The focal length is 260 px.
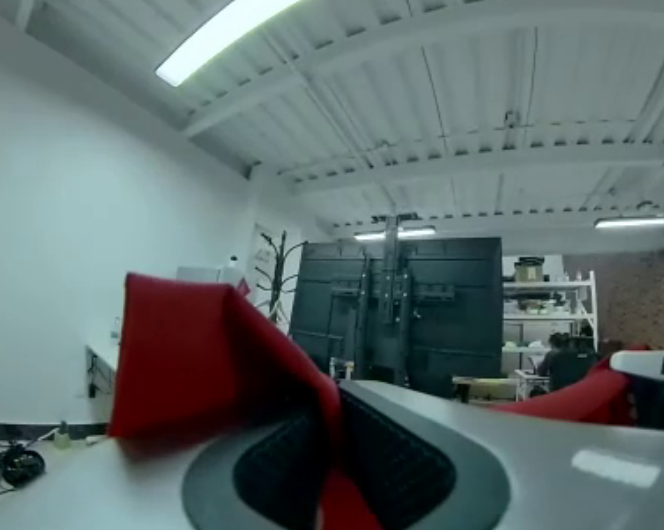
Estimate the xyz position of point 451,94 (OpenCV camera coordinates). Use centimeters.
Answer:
(90.3, -127.2, 166.9)

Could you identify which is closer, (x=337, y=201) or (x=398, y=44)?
(x=398, y=44)

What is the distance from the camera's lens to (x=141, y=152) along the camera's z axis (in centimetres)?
176.1

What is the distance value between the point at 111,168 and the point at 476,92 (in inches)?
109.60

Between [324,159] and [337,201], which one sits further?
[337,201]

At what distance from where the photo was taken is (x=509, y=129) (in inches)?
74.13

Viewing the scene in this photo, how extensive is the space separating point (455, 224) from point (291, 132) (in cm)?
271.3

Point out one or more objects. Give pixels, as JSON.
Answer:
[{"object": "red fabric", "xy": [337, 504]}]

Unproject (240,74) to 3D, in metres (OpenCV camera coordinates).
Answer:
(-0.686, -1.431, 1.657)

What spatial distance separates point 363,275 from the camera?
4.388ft

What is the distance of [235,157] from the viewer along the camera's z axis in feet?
8.815

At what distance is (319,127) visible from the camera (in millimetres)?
2226

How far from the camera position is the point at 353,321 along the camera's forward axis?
1420 mm

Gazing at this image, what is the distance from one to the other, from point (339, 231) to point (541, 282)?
3023 millimetres

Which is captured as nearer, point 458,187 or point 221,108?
point 221,108

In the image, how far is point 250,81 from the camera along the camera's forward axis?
1.713 m

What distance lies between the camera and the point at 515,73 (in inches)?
53.30

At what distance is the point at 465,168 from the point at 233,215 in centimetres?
241.0
